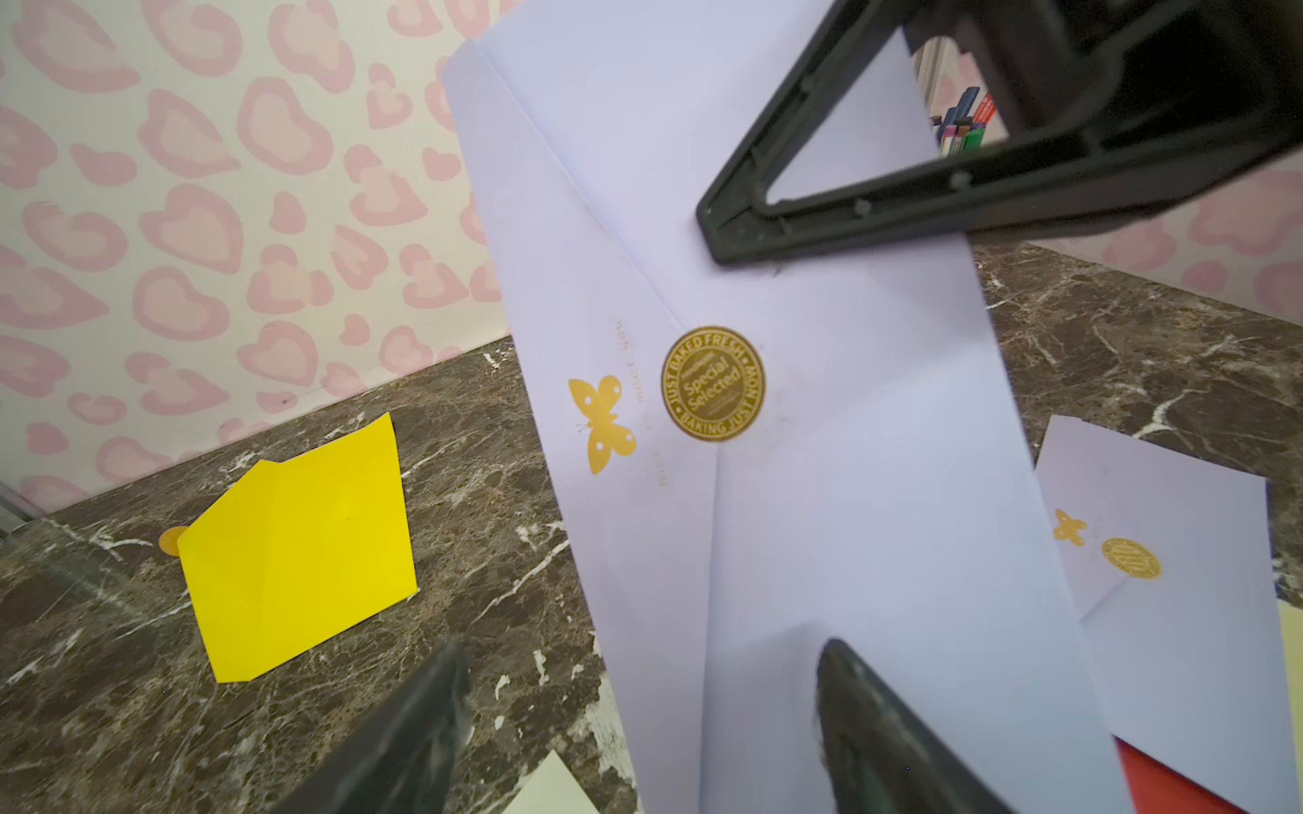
To crop the gold seal near 712,374 out of the photo while keeping the yellow envelope near 296,555, which edge should you trim from: top or bottom?
A: top B: bottom
Answer:
A
In the picture, if the yellow envelope near 296,555 slid a little to the left, would the sideways gap between the yellow envelope near 296,555 and the gold seal near 712,374 widen?
A: no B: yes
Answer:
B
If two balls were rolled at equal speed straight from the camera, one to the gold seal near 712,374 and one to the yellow envelope near 296,555, which object would be hit first, the yellow envelope near 296,555 or the gold seal near 712,374?
A: the gold seal B: the yellow envelope
Answer:
A
Does moving the gold seal near 712,374 rightward, as the camera sees it, eat into the gap between it and the yellow envelope near 296,555?
A: no B: yes
Answer:
A
